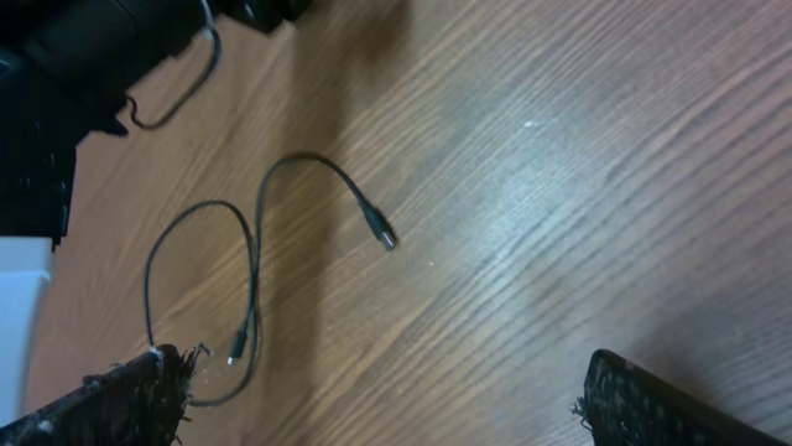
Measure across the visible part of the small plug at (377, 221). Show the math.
True span ≈ 4.5 cm
Edge pixels: (367, 203), (393, 250)
Span in the image = √((393 - 367)² + (250 - 203)²) = 54 px
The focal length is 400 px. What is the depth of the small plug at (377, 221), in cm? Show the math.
Depth = focal length × true span / span in the image = 400 × 4.5 / 54 = 33.3 cm
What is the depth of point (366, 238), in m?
0.344
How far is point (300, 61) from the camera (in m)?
0.383
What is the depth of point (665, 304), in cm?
24.7
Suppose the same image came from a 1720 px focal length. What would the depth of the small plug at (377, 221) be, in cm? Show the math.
Depth = focal length × true span / span in the image = 1720 × 4.5 / 54 = 143.3 cm
